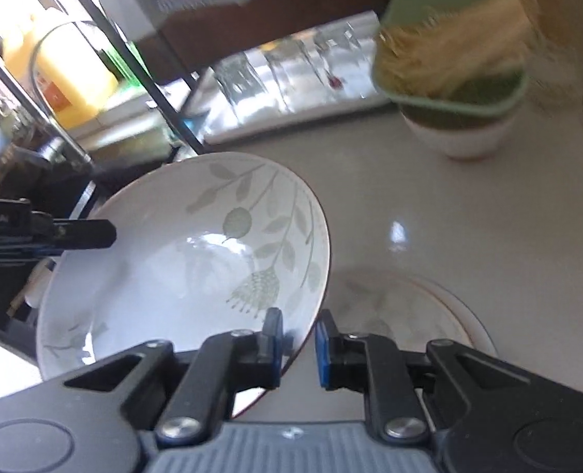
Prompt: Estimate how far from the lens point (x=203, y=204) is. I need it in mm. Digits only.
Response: 205

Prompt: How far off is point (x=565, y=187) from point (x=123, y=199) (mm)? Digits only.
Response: 351

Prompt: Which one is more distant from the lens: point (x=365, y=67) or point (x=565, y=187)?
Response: point (x=365, y=67)

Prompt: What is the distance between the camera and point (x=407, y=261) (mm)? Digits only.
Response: 303

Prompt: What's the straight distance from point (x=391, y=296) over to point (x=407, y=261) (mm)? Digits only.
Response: 64

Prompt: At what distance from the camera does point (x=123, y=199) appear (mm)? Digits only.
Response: 213

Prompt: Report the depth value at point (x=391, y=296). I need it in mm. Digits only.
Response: 249

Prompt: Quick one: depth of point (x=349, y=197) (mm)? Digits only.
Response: 369

